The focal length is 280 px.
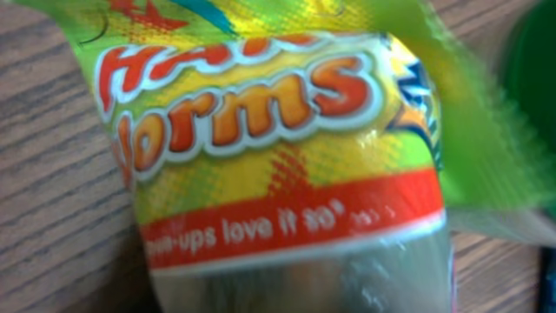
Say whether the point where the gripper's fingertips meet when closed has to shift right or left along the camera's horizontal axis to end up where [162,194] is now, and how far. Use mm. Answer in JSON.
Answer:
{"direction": "left", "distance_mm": 25}

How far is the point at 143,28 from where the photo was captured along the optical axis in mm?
96

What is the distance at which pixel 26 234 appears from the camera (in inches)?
3.59

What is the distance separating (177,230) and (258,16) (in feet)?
0.281

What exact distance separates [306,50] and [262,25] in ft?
0.172

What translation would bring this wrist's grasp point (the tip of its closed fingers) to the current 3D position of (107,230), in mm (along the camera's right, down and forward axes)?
(-58, -8, 1)

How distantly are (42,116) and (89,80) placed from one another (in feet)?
0.070

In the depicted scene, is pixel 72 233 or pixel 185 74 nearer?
pixel 185 74

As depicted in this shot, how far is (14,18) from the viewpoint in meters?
0.098

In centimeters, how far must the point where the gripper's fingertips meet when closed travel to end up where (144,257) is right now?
4.7

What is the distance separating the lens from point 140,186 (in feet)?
0.226

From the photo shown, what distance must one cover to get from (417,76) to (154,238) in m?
0.072

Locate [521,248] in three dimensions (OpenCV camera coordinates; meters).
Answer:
(0.115, 0.043, 0.132)

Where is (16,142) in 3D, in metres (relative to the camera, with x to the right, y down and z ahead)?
(-0.088, -0.005, 0.094)

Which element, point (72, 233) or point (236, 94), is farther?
point (72, 233)

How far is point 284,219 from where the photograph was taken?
2.14 inches

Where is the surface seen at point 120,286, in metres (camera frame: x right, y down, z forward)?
(-0.054, 0.044, 0.095)

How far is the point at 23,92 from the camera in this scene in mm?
96

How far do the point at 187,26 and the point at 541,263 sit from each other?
0.188 metres

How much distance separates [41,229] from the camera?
92 mm

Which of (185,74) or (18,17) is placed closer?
(185,74)

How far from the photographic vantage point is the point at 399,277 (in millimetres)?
51

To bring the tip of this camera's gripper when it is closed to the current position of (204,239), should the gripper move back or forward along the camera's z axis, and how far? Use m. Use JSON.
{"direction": "back", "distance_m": 0.037}

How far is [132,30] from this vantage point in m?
0.095

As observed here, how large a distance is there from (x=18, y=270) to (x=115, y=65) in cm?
7.3
